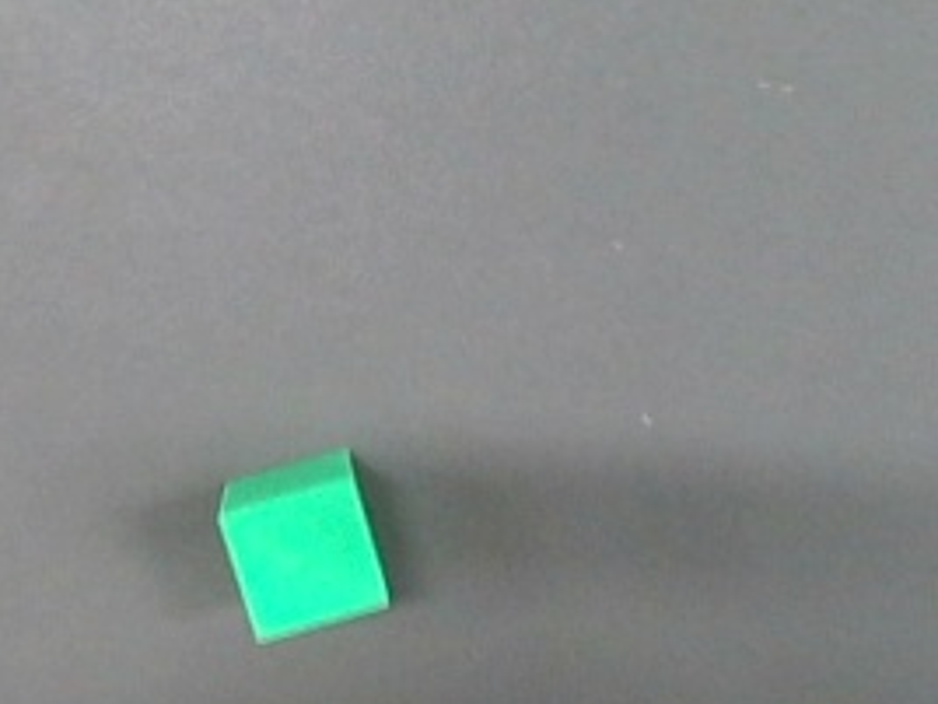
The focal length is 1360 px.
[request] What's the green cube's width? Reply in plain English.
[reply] The width of the green cube is 3.7 cm.
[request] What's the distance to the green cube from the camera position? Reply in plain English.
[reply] The z-distance from the camera to the green cube is 34.1 cm.
